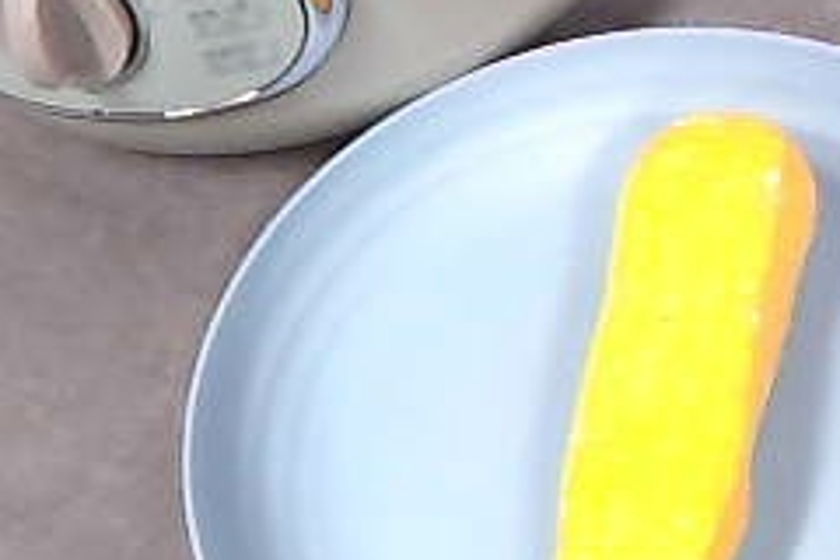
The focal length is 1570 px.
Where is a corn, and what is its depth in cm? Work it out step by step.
Pixel: (719, 197)
Endpoints: (582, 382), (756, 422)
Size in pixels = √((756 − 582)² + (422 − 382)²) = 179 px
Physical size ≈ 3.6 cm
Depth = focal length × physical size ÷ size in pixels = 1570 × 3.6 ÷ 179 = 31.6 cm
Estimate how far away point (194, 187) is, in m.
0.437
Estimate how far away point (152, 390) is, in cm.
41.1
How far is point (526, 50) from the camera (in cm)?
41.7
